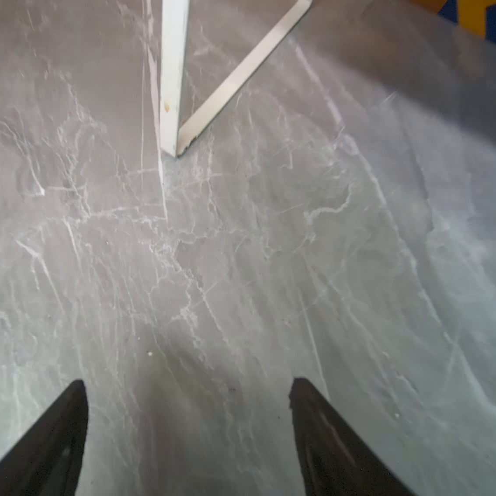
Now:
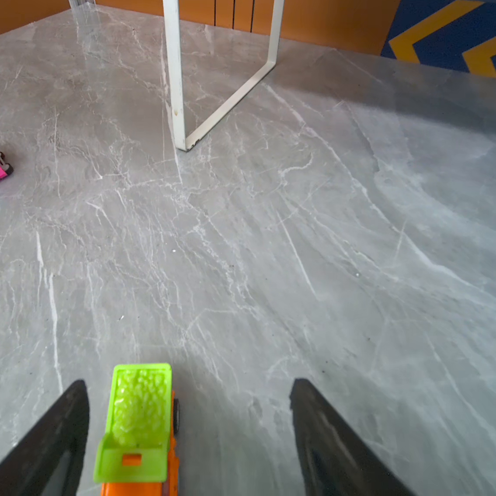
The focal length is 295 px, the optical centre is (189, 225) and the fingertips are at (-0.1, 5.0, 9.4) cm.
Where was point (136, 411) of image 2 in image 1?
out of view
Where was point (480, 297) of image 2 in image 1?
out of view
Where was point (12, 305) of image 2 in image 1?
out of view
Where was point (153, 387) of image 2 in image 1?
out of view
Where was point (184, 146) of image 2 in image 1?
[173, 152]
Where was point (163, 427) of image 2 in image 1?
out of view
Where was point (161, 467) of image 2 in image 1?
out of view
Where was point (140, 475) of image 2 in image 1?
out of view
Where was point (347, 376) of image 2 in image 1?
out of view
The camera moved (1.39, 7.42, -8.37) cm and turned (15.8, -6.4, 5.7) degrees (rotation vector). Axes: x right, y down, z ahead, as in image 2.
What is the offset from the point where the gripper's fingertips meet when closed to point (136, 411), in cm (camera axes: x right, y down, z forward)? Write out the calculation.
Same point in image 1: out of view, so can't triangulate
Estimated depth ≈ 11.4 cm
Right of the camera ≈ -2.0 cm
Down from the camera ≈ 6.8 cm
Offset = (right, down, depth) - fingertips = (-2.0, 6.8, 11.4) - (-0.1, 5.0, 9.4) = (-1.9, 1.8, 2.0) cm
Between the fingers? no
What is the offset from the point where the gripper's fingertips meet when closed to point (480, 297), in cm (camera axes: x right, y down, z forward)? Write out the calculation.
Same point in image 1: out of view, so can't triangulate
Estimated depth ≈ 16.7 cm
Right of the camera ≈ 16.5 cm
Down from the camera ≈ 3.8 cm
Offset = (right, down, depth) - fingertips = (16.5, 3.8, 16.7) - (-0.1, 5.0, 9.4) = (16.6, -1.2, 7.3) cm
Between the fingers? no
